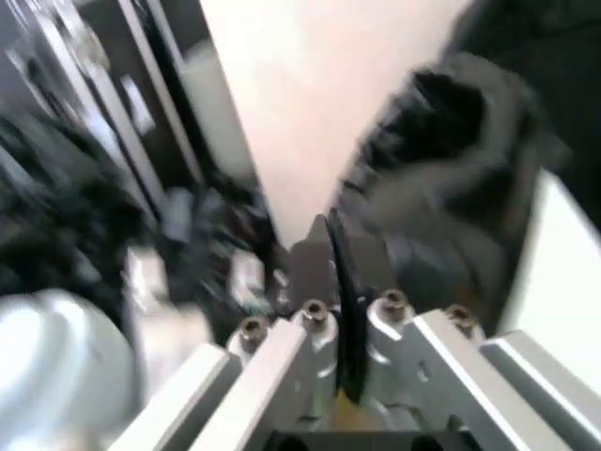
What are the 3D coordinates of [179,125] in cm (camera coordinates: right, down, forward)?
(-39.9, -25.6, 103.6)

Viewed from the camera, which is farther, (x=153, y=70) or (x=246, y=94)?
(x=153, y=70)

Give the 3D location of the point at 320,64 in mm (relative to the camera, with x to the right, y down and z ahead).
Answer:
(39, -202, 510)

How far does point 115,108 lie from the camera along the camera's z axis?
0.89 meters

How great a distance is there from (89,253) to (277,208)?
49.0 cm

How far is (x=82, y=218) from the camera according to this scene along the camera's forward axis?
2.541 ft

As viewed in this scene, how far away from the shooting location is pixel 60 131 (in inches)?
30.38

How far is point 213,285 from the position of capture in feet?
2.48

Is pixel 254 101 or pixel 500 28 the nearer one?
pixel 500 28

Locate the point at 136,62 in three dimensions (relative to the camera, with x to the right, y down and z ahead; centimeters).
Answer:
(-48.3, -36.8, 91.3)

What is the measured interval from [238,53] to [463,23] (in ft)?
1.38

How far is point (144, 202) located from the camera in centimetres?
98.4

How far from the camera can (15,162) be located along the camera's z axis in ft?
2.26

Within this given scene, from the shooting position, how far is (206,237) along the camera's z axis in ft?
2.75

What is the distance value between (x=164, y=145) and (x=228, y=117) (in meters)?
0.23

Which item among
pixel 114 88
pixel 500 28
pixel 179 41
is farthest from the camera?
pixel 179 41

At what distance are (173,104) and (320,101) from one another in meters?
0.66

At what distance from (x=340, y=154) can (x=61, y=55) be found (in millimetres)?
761

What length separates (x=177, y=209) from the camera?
0.85 meters

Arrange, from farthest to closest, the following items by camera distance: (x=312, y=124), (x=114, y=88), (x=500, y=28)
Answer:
(x=114, y=88) → (x=312, y=124) → (x=500, y=28)

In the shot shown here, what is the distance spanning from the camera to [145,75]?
36.83 inches

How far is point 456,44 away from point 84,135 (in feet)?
2.95

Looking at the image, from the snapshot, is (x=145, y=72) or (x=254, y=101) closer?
(x=254, y=101)
